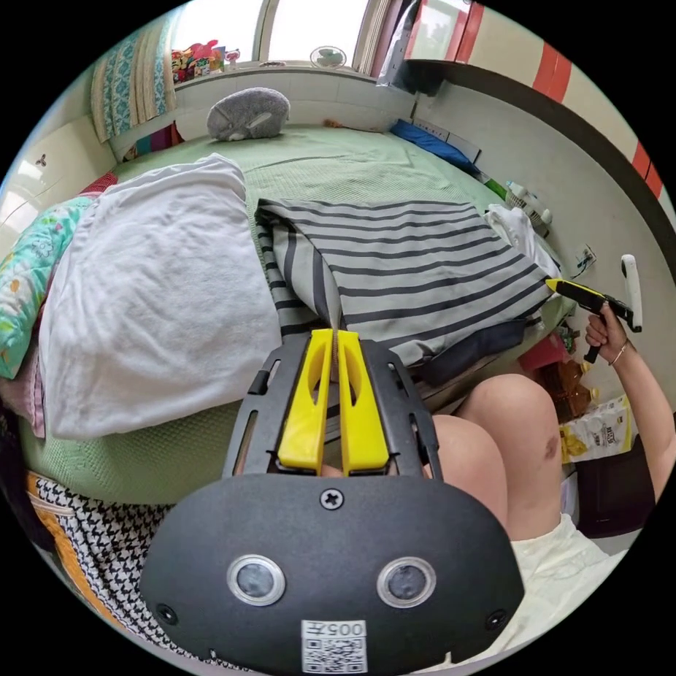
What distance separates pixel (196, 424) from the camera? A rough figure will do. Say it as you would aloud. eighteen centimetres
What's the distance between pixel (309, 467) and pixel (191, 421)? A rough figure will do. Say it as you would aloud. nineteen centimetres
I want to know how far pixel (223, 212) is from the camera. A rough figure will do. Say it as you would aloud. twenty centimetres
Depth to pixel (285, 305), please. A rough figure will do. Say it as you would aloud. twenty-four centimetres
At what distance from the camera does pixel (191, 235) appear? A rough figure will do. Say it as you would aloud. seventeen centimetres
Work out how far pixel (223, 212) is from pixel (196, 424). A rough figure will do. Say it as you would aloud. twenty-five centimetres
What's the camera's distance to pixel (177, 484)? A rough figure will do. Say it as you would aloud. fifteen centimetres
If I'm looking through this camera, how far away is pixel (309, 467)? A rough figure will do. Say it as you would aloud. six centimetres
